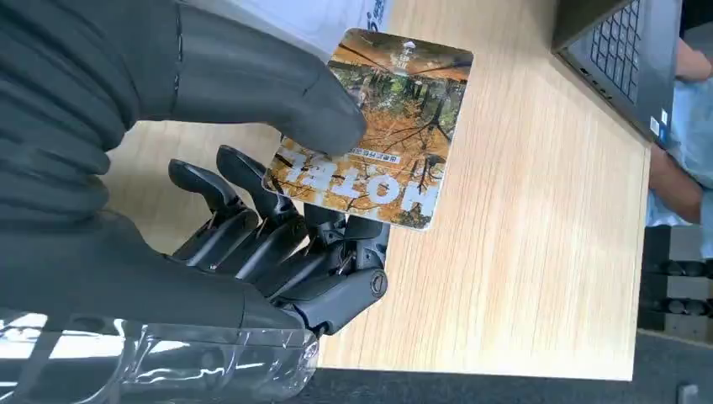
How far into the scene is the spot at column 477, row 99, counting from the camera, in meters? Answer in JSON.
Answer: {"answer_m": 0.283}
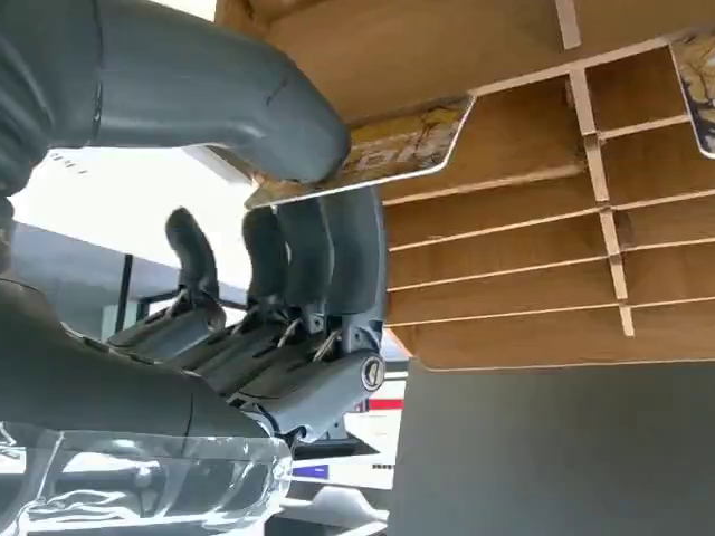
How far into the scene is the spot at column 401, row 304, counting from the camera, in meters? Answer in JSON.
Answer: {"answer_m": 0.225}
